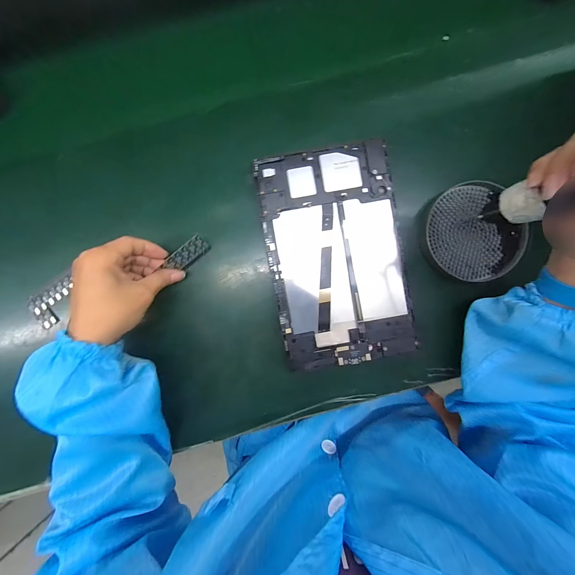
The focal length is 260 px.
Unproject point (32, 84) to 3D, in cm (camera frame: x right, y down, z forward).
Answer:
(-31.5, -25.1, 31.7)

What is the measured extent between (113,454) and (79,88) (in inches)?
17.88

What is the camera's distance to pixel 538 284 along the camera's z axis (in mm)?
235

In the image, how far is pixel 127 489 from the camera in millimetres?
251

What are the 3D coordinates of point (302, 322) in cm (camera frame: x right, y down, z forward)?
(1.7, 4.0, 29.1)

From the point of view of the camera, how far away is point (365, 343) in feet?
0.95

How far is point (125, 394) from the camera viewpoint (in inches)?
9.51

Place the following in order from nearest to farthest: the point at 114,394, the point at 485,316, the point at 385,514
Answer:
the point at 385,514
the point at 114,394
the point at 485,316

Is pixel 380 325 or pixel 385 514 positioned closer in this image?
pixel 385 514

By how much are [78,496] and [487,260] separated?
49.0 cm

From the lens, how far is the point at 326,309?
0.29 meters

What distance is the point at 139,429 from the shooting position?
0.26m

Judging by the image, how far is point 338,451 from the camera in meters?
0.33

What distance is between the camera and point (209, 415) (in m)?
0.31

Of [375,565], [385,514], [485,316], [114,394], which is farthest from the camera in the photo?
[485,316]

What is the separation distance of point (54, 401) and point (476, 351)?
39.6 cm

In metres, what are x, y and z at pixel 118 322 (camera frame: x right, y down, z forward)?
(-0.156, 0.032, 0.236)

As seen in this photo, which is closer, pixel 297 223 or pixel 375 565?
pixel 375 565

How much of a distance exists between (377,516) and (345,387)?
0.12 m

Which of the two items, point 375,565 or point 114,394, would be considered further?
point 114,394

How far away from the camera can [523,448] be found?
23.0 centimetres

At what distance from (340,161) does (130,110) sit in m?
0.32

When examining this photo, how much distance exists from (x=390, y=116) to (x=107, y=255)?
37.6 cm
